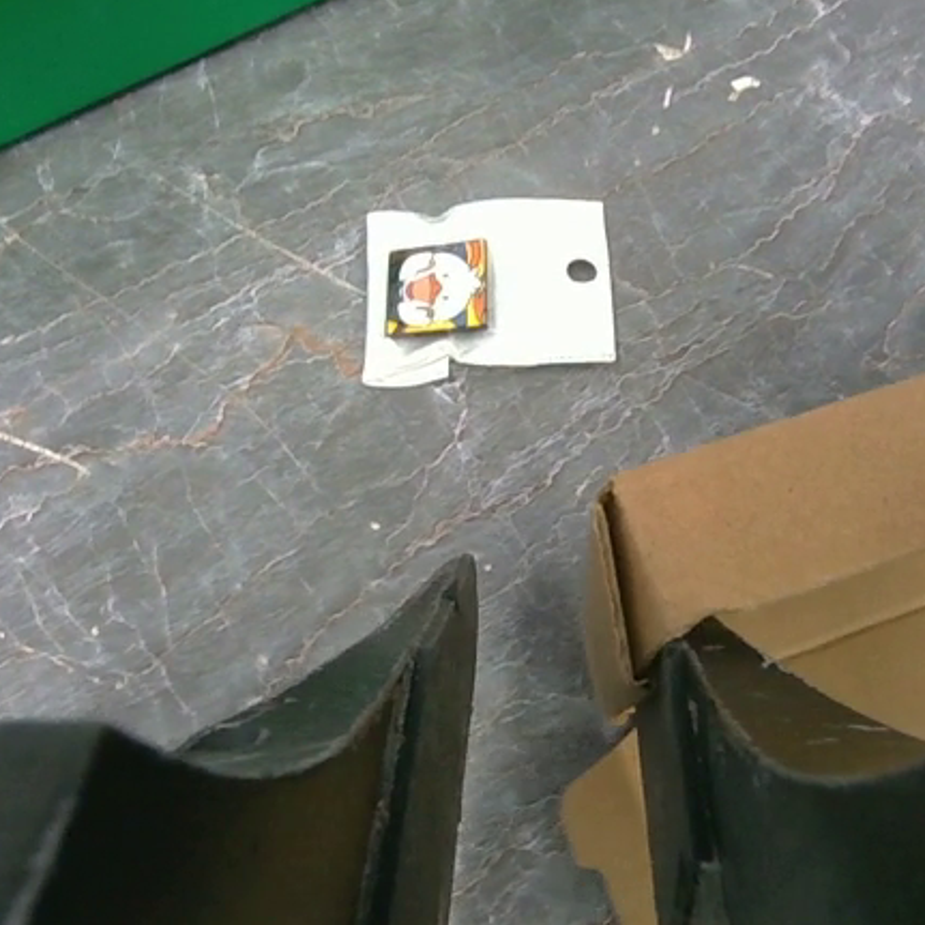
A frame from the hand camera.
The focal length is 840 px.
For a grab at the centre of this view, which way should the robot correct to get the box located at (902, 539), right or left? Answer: Right
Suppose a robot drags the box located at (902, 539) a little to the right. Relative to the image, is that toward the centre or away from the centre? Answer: Away from the centre
